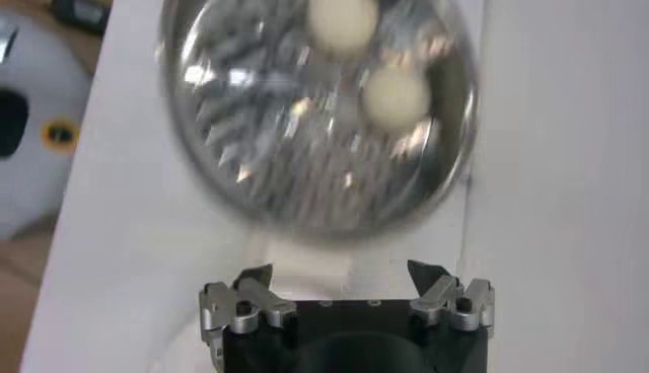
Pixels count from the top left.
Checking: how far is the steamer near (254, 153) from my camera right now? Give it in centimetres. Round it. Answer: 32 centimetres.
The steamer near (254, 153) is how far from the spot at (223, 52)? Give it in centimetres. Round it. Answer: 10 centimetres.
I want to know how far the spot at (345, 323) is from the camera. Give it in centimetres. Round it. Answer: 15 centimetres.
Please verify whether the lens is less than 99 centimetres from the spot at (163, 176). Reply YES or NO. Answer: YES.
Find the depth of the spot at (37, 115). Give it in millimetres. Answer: 853 millimetres.
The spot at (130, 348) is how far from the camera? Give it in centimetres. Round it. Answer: 41 centimetres.
